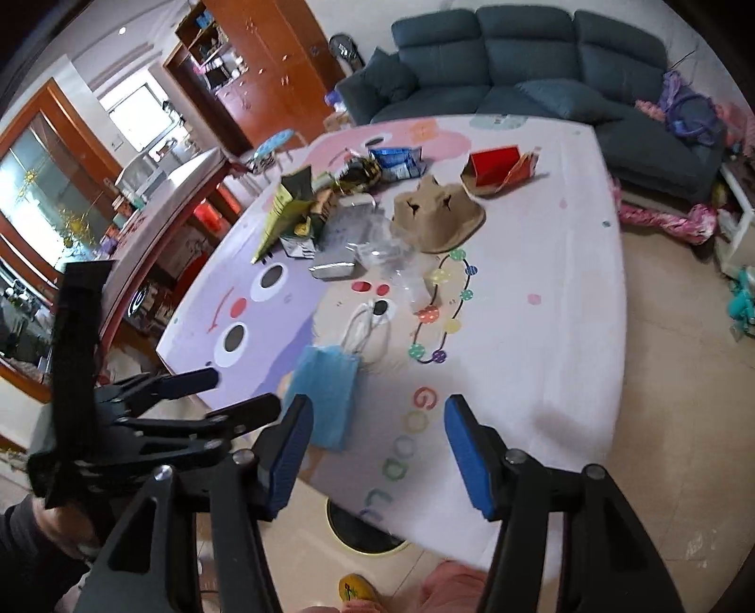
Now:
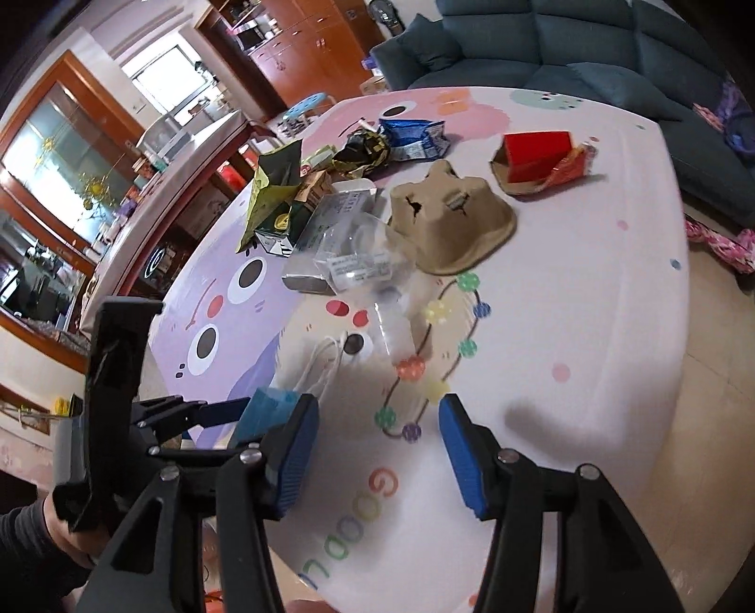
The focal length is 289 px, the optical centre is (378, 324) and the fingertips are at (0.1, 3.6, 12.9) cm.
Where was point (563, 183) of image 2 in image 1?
[515, 183]
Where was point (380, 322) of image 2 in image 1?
[399, 288]
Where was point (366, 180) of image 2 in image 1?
[367, 195]
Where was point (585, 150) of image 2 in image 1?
[529, 157]
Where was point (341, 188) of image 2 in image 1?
[347, 202]
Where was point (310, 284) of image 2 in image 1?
[338, 270]
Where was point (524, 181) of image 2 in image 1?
[487, 184]
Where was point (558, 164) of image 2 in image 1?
[511, 169]
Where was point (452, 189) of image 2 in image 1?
[439, 193]
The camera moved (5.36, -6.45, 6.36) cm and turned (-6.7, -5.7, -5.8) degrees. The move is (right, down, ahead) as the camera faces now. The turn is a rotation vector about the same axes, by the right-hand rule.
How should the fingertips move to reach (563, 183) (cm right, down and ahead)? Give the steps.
In image 1: (515, 183)
Lens distortion: large, but it mostly cancels out here
Corrected for the turn = (515, 183) rotated by (6.7, 5.7, 5.8) degrees = (581, 147)
Parallax in y = 147 − 183 = -36 px
Pixels from centre = 147 − 324 = -177 px
Depth = (focal length × move down − pixels from centre × move ahead) / parallax = (289 × (-6.45) − (-177) × 6.36) / (-36) = (-1864.05 − (-1125.72)) / (-36) = -738.33 / (-36) = 20.5 cm
Right of the camera ≈ 17.2 cm
Down from the camera ≈ -13.1 cm
Offset = (right, down, depth) − fingertips = (17.2, -13.1, 20.5) − (0.1, 3.6, 12.9) = (17.1, -16.7, 7.6) cm
Is that point where the fingertips would close? no
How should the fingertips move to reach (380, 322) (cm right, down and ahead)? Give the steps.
In image 1: (399, 288)
Lens distortion: small
Corrected for the turn = (399, 288) rotated by (6.7, 5.7, 5.8) degrees = (434, 256)
Parallax in y = 256 − 322 = -66 px
Pixels from centre = 256 − 324 = -68 px
Depth = (focal length × move down − pixels from centre × move ahead) / parallax = (289 × (-6.45) − (-68) × 6.36) / (-66) = (-1864.05 − (-432.48)) / (-66) = -1431.57 / (-66) = 21.7 cm
Right of the camera = (x − centre x) × depth / focal length = (380 − 378) × 21.7 / 289 = 0.2 cm
Down from the camera = (y − centre y) × depth / focal length = (322 − 324) × 21.7 / 289 = -0.2 cm
Offset = (right, down, depth) − fingertips = (0.2, -0.2, 21.7) − (0.1, 3.6, 12.9) = (0.1, -3.8, 8.8) cm
Is that point where the fingertips would close? no
